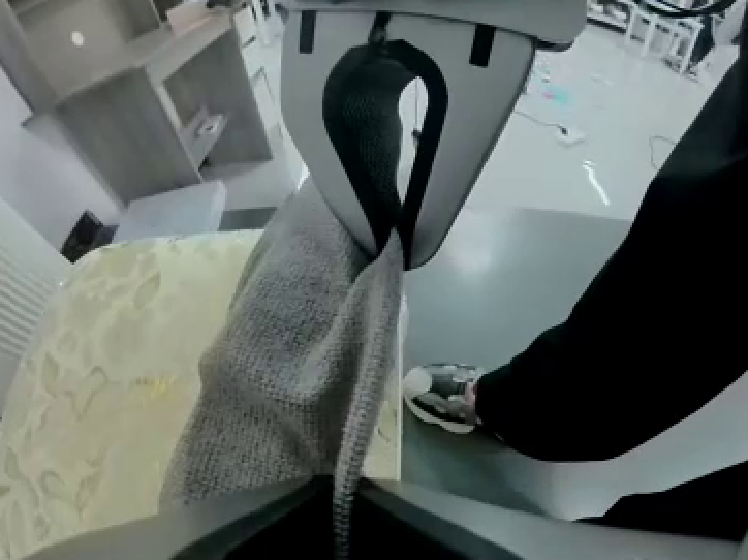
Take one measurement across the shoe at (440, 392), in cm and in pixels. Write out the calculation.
Physical span ≈ 10.3 cm
Edge pixels: (439, 424), (441, 364)
Span in the image = √((441 - 439)² + (424 - 364)²) = 60 px
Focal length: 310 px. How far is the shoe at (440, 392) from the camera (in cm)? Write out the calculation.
Distance from the camera = focal length · physical span / span in the image = 310 · 10.3 / 60 = 53.2 cm
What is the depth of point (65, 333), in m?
0.160
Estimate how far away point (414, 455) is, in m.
0.528
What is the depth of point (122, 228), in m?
0.826
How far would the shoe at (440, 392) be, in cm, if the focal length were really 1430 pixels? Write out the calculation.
Distance from the camera = focal length · physical span / span in the image = 1430 · 10.3 / 60 = 245.5 cm
